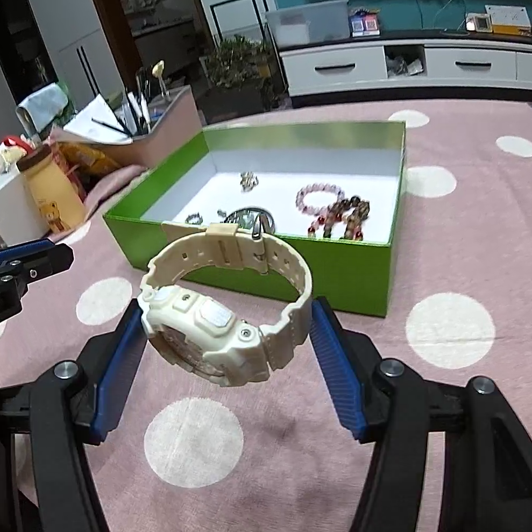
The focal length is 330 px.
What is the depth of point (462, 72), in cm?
138.6
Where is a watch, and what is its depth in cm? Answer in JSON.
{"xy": [189, 327], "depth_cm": 9.2}
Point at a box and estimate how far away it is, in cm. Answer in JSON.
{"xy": [365, 155], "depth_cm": 36.3}
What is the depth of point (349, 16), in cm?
156.0
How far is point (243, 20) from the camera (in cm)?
193.8
